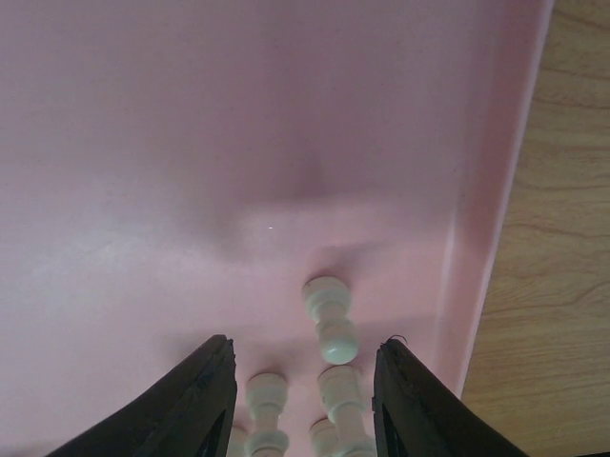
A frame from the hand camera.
Compute the depth of point (202, 326) in camera coordinates. Answer in centimeters.
roughly 12.8 centimetres
Compute the depth of point (114, 117) in camera coordinates. Answer in centimeters.
roughly 9.4 centimetres
Compute the depth of point (254, 41) in camera coordinates. Answer in centimeters.
roughly 8.9 centimetres
Compute the depth of point (328, 335) in camera coordinates. Answer in centimeters.
roughly 10.6 centimetres
Compute the depth of point (487, 49) in camera coordinates. Answer in centimeters.
roughly 9.5 centimetres
Compute the depth of point (339, 48) in camera coordinates. Answer in centimeters.
roughly 9.2 centimetres
Where along the depth axis is point (176, 356), counting from the camera? Answer in centimeters.
roughly 13.3 centimetres
